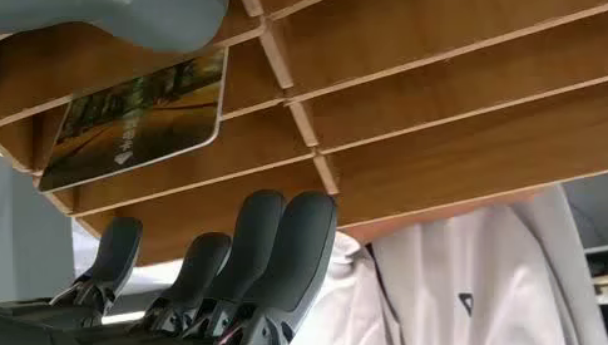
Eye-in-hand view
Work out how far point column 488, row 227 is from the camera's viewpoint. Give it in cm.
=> about 56.8cm
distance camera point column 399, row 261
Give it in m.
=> about 0.537m
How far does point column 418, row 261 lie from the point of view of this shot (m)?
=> about 0.537m
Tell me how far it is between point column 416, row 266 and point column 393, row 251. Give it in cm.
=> about 2.6cm
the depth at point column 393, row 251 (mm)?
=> about 542mm
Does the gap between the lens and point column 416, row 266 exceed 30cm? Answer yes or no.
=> yes
